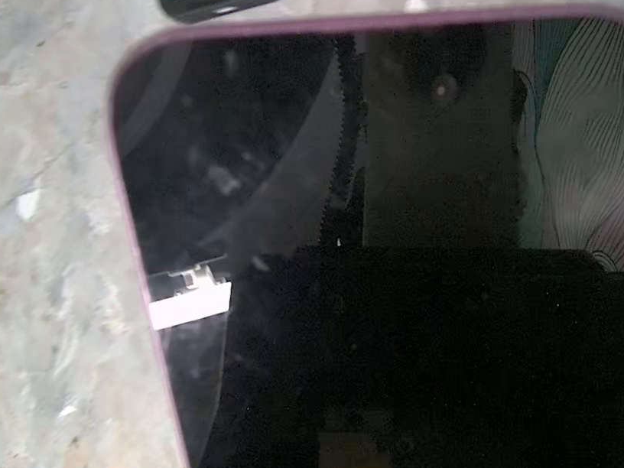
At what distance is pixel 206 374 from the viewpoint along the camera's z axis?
81 mm

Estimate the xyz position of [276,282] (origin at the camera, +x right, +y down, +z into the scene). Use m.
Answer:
(-0.004, 0.006, 0.073)

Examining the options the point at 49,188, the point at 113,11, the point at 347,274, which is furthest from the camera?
the point at 49,188

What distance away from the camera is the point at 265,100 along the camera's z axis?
6.8 centimetres

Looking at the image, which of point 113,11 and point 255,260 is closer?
point 255,260

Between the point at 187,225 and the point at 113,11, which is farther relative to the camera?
the point at 113,11

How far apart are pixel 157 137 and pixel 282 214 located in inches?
0.73

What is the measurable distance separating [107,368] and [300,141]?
0.27 meters

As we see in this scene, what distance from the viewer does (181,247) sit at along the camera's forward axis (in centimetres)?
7.6

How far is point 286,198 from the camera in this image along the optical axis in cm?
7.0

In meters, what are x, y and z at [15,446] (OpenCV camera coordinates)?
(-0.168, 0.117, 0.338)

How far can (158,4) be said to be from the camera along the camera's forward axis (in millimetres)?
276

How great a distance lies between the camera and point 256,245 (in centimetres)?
7.3

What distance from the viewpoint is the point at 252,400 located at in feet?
0.26

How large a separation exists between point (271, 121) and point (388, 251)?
0.070 ft

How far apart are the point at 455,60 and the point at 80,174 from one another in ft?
0.95

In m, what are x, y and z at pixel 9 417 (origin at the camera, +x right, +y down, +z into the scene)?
(-0.172, 0.102, 0.341)

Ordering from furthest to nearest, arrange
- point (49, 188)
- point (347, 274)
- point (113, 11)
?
point (49, 188) → point (113, 11) → point (347, 274)

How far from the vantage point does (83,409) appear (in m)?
0.31

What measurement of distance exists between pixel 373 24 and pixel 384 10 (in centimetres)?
17.0

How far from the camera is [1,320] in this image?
0.35 m

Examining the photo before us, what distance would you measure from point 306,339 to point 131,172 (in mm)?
31
